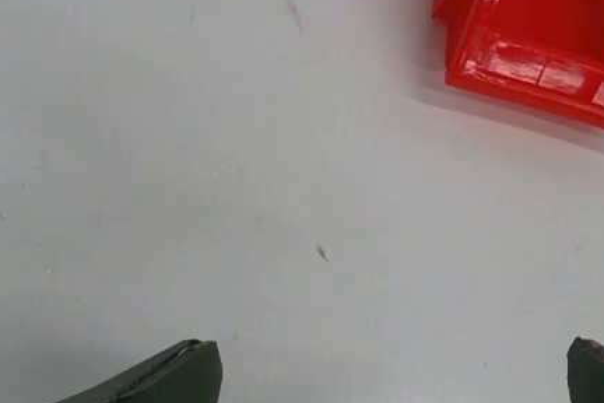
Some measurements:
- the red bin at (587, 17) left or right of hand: Right.
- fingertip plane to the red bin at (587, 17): 260 mm.
